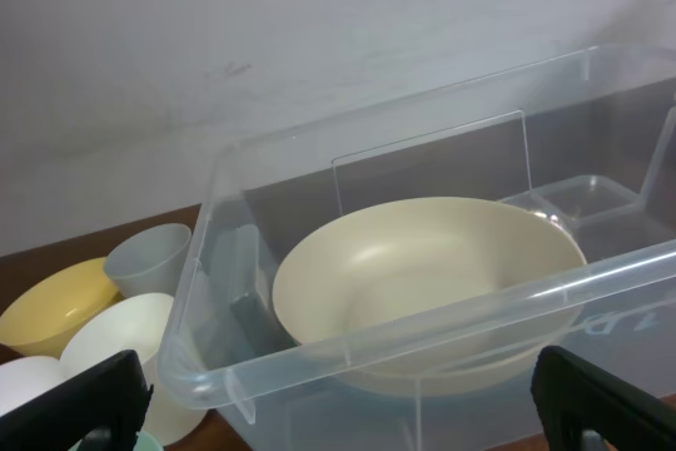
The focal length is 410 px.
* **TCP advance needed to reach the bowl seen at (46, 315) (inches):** 10.0
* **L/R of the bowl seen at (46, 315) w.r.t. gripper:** left
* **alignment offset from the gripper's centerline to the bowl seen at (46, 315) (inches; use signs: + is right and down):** [-11.8, 7.4]
